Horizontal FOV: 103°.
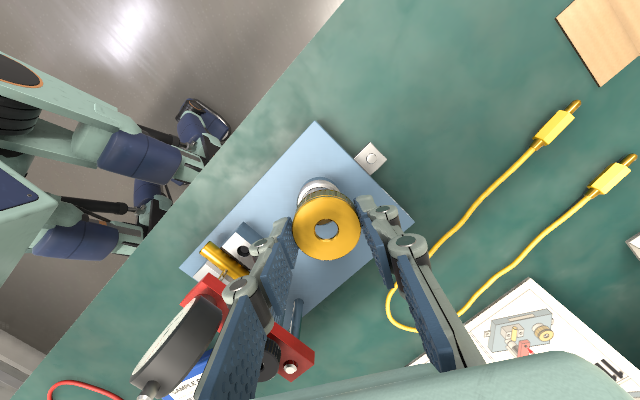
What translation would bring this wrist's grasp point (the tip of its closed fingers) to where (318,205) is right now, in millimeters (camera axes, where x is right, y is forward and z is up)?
(-5, 1, 19)

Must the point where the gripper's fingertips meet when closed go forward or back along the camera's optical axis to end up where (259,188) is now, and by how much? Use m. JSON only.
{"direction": "forward", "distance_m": 0.064}

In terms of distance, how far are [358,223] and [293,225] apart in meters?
0.044

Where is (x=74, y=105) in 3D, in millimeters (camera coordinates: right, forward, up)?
(-398, 414, 153)

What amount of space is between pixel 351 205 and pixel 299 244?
0.149ft

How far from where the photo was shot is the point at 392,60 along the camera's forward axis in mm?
219

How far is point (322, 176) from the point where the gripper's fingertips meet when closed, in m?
0.074

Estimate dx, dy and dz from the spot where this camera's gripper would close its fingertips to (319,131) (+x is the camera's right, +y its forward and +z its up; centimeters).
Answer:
(-0.5, 4.7, 8.1)

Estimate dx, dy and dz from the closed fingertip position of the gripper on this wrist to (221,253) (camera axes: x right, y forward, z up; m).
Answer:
(-0.092, 0.058, -0.025)

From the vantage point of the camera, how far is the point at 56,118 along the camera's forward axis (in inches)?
39.60

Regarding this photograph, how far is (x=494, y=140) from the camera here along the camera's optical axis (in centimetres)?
23.9

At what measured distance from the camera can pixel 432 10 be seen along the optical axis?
20.7 cm

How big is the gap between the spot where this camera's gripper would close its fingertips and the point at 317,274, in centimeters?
10.6

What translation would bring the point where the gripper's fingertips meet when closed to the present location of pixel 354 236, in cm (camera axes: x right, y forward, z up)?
(2.0, 0.8, -0.3)

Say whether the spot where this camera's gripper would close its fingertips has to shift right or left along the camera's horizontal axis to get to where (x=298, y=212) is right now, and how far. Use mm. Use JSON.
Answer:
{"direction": "left", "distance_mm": 19}

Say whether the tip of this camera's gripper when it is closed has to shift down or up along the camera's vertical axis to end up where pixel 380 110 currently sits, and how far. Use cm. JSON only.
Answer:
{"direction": "up", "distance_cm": 10.4}

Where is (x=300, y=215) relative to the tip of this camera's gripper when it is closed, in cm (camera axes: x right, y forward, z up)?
(-1.7, 0.4, 1.2)

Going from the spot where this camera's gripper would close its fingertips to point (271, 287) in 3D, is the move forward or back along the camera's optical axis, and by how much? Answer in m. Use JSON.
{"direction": "back", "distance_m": 0.049}

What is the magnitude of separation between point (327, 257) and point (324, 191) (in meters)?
0.047

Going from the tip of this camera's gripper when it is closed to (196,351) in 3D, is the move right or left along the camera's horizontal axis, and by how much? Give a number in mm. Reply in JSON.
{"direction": "left", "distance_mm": 70}
